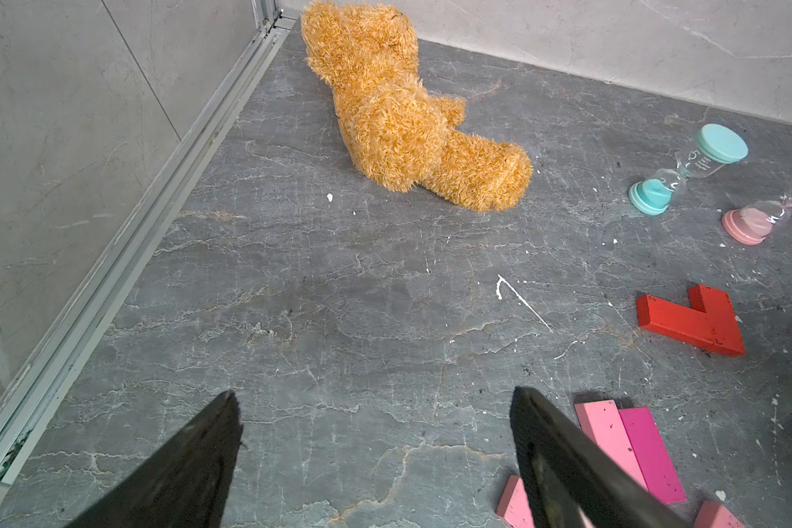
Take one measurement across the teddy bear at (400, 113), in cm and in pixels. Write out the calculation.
Actual size ≈ 24.5 cm
Endpoints: (306, 7), (486, 211)
Apparent size = sqrt((486 - 306)^2 + (211 - 7)^2) = 272 px
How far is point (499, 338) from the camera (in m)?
0.295
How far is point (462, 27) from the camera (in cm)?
50.3
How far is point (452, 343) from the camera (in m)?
0.290
